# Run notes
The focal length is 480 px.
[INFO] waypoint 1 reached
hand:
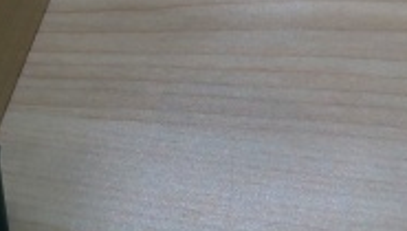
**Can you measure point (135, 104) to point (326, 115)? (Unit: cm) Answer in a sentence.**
I get 4.4 centimeters.

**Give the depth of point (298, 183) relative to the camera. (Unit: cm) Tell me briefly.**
Roughly 10.2 centimeters.

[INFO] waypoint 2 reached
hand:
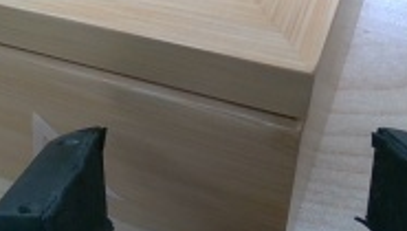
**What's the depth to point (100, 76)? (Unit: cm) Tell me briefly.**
Maybe 8.4 centimeters.

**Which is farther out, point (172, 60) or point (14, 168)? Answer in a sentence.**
I think point (14, 168).

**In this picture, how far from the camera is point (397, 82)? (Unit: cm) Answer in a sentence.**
Point (397, 82) sits about 18.2 centimeters away.

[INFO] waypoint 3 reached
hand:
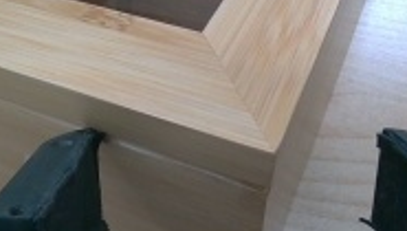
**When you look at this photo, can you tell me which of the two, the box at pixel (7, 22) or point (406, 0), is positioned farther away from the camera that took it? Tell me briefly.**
Point (406, 0), I'd say.

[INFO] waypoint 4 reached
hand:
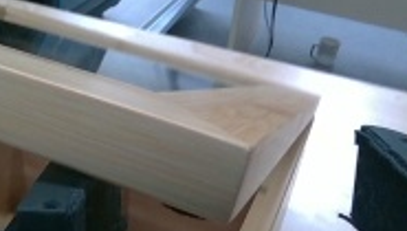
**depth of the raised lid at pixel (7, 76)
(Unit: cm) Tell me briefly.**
7.9 centimeters from the camera.

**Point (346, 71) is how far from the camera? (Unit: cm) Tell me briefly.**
Around 194.9 centimeters.

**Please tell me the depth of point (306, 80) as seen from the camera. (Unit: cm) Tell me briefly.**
Around 48.0 centimeters.

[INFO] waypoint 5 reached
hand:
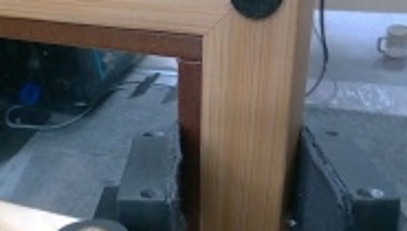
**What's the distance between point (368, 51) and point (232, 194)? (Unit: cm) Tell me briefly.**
181.7 centimeters or so.

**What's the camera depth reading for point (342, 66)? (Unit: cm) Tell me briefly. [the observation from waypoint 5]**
173.1 centimeters.

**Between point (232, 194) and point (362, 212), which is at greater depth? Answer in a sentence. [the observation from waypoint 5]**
That would be point (232, 194).

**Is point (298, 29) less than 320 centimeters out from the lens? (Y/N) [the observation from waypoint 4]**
Y

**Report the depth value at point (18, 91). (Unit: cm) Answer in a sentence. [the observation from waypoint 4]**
Its depth is about 7.9 centimeters.

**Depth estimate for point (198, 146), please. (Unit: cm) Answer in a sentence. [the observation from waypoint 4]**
The depth is 7.1 centimeters.

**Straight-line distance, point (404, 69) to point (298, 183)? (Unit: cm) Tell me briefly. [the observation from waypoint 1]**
Estimated: 4.1 centimeters.

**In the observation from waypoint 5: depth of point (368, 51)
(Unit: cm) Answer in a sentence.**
The camera is 178.7 centimeters from point (368, 51).

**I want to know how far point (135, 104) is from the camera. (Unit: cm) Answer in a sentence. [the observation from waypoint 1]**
That's 11.1 centimeters.

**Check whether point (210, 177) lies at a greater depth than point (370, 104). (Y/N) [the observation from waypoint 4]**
N

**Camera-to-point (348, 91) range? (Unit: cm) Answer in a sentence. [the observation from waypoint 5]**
The depth is 161.5 centimeters.

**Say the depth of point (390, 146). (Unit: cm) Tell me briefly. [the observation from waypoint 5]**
Roughly 137.9 centimeters.

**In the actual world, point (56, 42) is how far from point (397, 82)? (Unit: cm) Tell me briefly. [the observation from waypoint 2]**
Roughly 14.1 centimeters.

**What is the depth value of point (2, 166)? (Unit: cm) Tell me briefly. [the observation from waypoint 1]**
Maybe 10.4 centimeters.

